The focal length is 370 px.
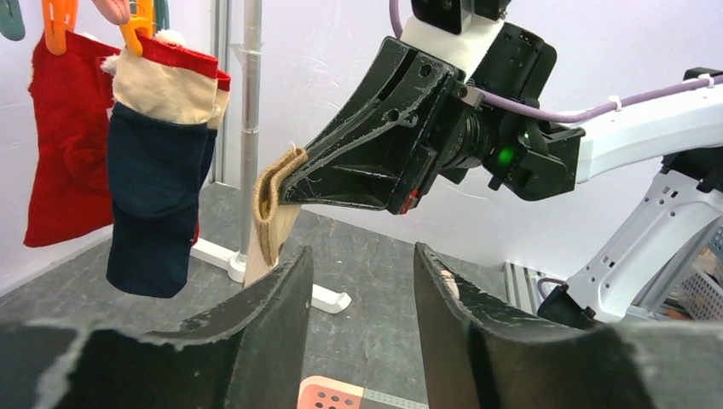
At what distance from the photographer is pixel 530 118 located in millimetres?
296

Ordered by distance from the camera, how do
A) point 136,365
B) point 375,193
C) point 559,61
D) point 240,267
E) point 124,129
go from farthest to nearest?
point 559,61 > point 240,267 > point 124,129 > point 375,193 > point 136,365

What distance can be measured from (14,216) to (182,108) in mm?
395

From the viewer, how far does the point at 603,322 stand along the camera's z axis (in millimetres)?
453

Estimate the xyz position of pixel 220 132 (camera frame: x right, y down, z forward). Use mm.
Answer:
(-350, -175, 875)

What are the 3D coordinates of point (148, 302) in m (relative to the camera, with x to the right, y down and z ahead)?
(-0.315, 0.140, 0.527)

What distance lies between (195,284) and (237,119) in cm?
43.2

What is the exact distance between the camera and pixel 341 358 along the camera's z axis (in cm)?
51.3

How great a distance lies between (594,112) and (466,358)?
345 mm

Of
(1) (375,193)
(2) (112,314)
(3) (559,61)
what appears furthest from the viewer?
(3) (559,61)

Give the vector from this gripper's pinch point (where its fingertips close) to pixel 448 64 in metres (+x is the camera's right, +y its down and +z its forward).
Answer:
(0.050, -0.102, 0.067)

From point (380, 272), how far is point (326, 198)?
1.648 feet

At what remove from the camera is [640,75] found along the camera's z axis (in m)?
0.633

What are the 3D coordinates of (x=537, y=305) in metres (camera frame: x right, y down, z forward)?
(0.331, 0.194, 0.714)

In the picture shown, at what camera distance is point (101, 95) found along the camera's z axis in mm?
347

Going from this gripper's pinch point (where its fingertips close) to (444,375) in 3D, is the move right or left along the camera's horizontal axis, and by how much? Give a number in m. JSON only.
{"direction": "right", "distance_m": 0.022}

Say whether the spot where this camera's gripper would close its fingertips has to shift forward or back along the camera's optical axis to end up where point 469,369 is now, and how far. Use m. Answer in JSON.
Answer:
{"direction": "back", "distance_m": 0.078}

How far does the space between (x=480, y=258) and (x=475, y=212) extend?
115 millimetres

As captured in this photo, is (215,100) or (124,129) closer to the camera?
(124,129)

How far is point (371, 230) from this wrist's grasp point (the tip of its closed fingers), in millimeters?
719

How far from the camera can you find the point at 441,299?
96 mm

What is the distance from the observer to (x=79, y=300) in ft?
1.662

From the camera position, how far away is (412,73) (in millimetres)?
217

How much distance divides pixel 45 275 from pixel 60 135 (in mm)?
308

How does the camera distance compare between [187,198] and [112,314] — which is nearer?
[187,198]

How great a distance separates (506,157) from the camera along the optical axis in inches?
12.28

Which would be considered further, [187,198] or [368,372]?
[368,372]
